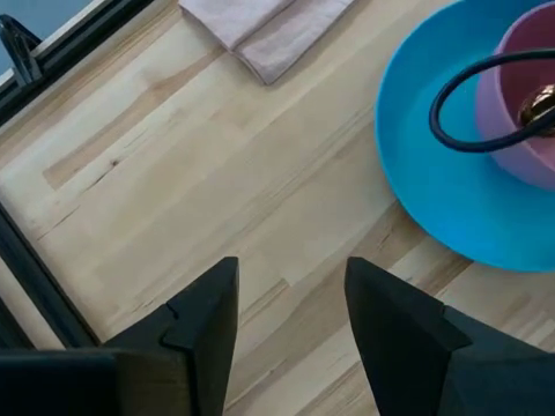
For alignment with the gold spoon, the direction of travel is right.
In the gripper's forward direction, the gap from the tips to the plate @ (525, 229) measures 8.5 in.
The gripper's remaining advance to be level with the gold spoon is 9.1 in.
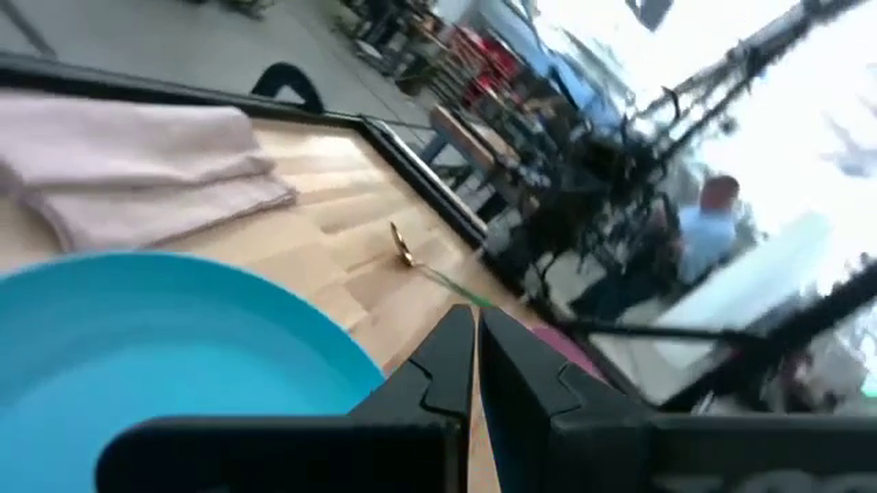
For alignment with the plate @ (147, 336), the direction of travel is left.
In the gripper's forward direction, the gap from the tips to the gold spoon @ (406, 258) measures 16.4 in.
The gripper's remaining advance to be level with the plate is 4.7 in.
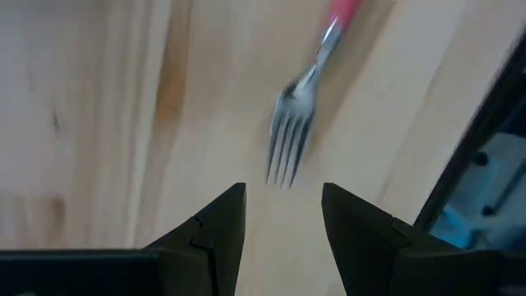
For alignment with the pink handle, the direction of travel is right.
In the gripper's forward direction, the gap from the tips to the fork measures 3.2 in.
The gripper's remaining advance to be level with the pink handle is 3.2 in.
